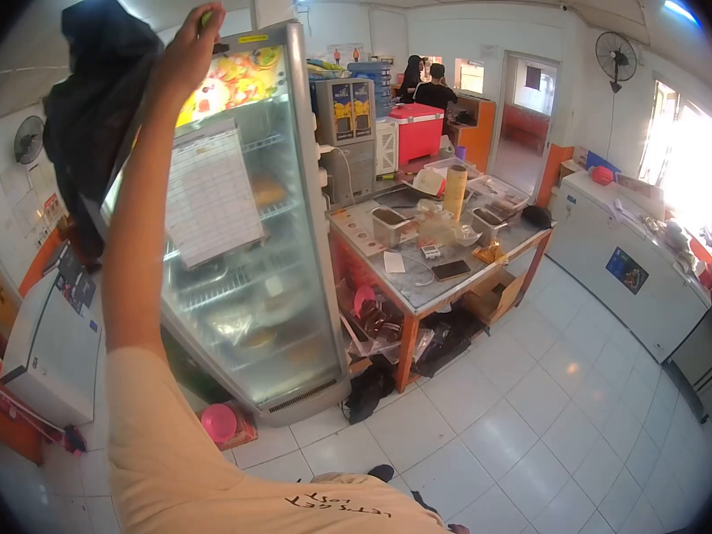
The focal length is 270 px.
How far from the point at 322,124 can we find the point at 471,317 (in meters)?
1.44

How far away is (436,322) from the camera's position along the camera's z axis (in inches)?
65.45

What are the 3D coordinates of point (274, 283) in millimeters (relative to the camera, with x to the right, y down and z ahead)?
(-249, 50, 811)

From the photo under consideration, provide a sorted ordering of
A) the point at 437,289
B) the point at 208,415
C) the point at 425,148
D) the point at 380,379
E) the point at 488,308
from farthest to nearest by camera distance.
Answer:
the point at 425,148 → the point at 488,308 → the point at 380,379 → the point at 208,415 → the point at 437,289

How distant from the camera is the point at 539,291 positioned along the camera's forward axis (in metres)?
1.83

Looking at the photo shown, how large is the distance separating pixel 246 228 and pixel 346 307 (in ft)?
3.73

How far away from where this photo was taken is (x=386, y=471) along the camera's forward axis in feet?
3.66

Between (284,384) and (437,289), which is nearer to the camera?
(437,289)

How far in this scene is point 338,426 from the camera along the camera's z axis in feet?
4.37

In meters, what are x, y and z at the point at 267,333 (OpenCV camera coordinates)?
(-0.321, 0.244, 0.943)

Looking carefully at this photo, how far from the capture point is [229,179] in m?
0.51

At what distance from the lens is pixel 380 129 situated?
1.54 metres

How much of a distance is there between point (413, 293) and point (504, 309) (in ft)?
3.37

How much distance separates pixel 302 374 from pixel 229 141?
3.503 ft

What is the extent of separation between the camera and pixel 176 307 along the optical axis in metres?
0.70

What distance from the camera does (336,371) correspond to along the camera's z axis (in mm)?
1232

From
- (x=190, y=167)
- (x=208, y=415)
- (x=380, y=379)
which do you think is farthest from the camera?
(x=380, y=379)

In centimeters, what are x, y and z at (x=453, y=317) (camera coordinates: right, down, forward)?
(62.2, 32.1, 164.4)

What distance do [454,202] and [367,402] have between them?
111.9cm

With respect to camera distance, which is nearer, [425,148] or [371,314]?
[371,314]

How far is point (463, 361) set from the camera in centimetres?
152.3

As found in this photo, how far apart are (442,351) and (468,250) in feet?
2.18

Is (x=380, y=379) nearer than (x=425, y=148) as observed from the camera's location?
Yes
